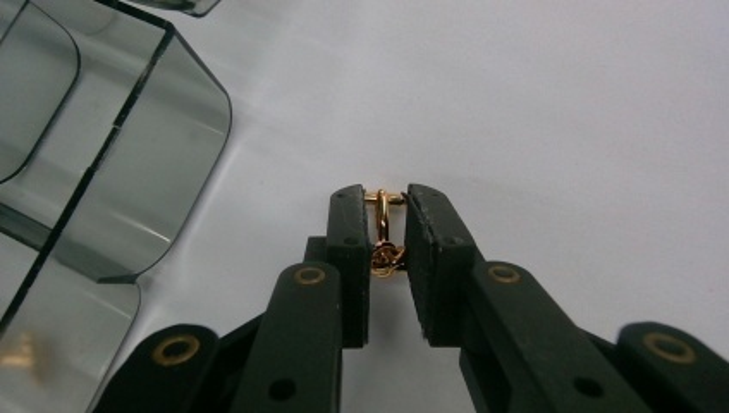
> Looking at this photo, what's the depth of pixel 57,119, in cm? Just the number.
12.8
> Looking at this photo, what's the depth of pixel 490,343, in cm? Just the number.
6.2
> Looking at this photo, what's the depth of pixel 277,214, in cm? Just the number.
12.0
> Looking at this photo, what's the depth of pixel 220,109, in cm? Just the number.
12.6
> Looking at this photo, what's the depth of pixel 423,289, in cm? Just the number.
7.9
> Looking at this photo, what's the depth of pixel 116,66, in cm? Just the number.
13.0
